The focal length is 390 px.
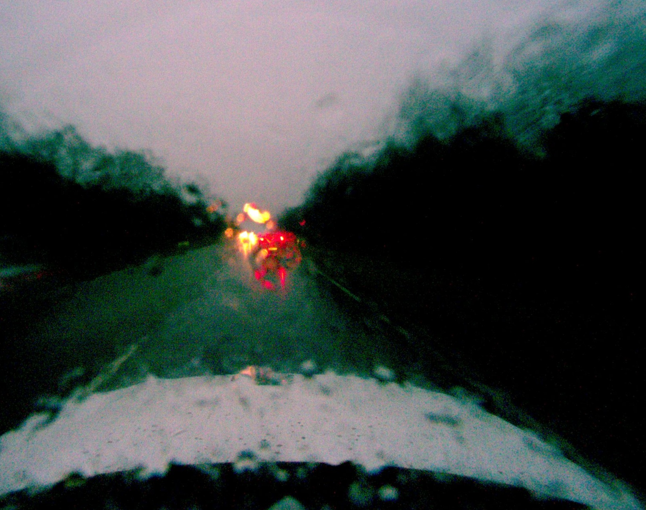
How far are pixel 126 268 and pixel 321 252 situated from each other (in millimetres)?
12917

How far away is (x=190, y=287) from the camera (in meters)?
10.3

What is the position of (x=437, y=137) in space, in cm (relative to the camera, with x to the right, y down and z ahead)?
(520, -548, 1899)

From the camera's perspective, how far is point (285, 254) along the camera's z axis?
21.8 metres

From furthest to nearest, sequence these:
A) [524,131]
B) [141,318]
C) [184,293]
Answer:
[524,131], [184,293], [141,318]

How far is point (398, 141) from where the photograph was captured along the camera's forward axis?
1943 centimetres

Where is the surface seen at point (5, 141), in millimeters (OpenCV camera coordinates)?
(-13881, -4842, 14515)

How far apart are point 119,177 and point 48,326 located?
22.7 metres

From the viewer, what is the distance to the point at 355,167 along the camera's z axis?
37198 millimetres

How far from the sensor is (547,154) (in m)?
14.5

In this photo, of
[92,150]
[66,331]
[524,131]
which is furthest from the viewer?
[92,150]

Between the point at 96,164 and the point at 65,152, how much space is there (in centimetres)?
262

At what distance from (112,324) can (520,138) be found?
641 inches

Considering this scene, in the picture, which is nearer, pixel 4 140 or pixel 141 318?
pixel 141 318

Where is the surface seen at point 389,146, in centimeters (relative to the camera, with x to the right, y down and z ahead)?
(326, -555, 2042)

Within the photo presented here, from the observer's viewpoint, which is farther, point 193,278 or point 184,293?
point 193,278

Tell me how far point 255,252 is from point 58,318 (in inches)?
662

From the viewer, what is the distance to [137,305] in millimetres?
7389

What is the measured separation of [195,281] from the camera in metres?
11.4

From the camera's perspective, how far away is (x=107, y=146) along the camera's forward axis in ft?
75.3

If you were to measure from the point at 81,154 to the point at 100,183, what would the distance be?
7.15 feet

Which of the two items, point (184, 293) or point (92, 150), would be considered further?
point (92, 150)

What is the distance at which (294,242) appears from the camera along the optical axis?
31641mm
